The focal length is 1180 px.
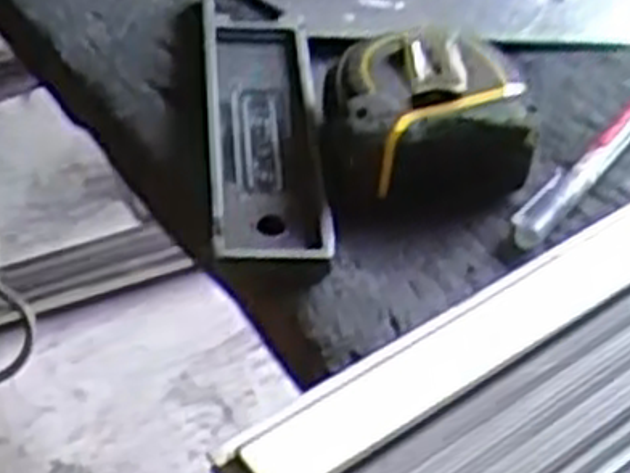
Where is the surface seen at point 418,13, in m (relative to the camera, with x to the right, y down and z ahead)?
(0.049, -0.106, 0.562)

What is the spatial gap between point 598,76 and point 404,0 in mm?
97

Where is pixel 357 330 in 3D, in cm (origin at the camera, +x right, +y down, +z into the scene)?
(1.6, 3.4, 43.2)

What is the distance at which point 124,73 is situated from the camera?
0.52m

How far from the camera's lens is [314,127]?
488 millimetres

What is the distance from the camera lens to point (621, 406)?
0.40 meters

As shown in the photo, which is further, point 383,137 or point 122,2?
point 122,2

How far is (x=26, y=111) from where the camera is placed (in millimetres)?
1047

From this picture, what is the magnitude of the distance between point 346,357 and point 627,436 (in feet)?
0.33

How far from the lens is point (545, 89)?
0.53m

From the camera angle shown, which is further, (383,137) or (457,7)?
(457,7)

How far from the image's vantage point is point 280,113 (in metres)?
0.50

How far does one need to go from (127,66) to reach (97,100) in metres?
0.02

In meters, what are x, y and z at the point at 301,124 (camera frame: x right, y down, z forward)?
(-0.006, -0.047, 0.492)

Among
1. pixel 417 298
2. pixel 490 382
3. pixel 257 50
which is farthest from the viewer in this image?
pixel 257 50

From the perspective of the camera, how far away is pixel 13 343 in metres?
0.89

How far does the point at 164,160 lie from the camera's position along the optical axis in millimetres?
496

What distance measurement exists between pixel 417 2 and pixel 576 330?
8.24 inches

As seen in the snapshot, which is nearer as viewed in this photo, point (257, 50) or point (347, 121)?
point (347, 121)

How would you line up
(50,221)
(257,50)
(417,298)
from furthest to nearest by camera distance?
(50,221), (257,50), (417,298)

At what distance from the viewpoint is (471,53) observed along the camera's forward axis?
0.48m

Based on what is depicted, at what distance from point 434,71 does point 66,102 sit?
0.18 metres

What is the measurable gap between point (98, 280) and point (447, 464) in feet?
1.96
